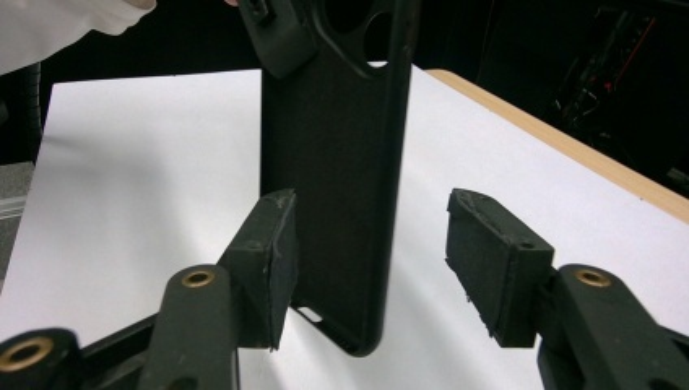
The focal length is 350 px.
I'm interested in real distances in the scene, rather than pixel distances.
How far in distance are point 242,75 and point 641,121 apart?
1749 millimetres

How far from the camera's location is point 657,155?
4.570 ft

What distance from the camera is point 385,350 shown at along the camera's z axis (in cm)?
19.6

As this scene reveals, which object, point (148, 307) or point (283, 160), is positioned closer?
point (283, 160)

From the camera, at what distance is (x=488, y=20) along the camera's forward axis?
1408 millimetres

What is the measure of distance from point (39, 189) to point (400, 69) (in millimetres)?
302

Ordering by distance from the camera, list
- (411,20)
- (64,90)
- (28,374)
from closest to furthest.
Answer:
(28,374) → (411,20) → (64,90)

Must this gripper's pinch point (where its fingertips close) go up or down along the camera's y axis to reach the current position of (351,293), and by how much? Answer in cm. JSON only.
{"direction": "down", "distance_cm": 3.2}

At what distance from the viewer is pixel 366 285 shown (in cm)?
12.9

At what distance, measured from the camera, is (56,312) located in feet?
0.638

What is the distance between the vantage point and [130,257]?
228mm

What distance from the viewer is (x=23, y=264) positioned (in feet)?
0.710

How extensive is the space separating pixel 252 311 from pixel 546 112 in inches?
69.37

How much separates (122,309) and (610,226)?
0.372 metres

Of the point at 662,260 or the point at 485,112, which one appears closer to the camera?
the point at 662,260

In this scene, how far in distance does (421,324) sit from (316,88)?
15.1 centimetres

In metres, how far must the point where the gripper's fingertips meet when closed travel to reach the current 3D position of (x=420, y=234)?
0.169

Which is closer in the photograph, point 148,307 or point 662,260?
point 148,307

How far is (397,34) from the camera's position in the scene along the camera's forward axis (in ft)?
0.332

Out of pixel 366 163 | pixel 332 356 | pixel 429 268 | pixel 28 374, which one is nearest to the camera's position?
pixel 28 374

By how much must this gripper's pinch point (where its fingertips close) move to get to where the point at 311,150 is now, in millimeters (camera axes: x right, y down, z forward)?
(-22, -24, 31)

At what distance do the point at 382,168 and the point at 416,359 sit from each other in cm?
12.8

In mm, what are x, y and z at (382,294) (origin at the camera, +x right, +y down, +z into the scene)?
(14, 37, 130)

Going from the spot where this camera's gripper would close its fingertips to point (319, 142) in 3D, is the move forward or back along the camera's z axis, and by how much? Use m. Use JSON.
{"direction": "forward", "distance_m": 0.027}

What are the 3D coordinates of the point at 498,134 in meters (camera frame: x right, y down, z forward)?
(0.183, -0.072, 0.418)

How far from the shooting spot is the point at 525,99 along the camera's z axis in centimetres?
153.2

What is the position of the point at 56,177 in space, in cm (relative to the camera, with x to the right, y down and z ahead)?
(-23.2, -1.3, 28.3)
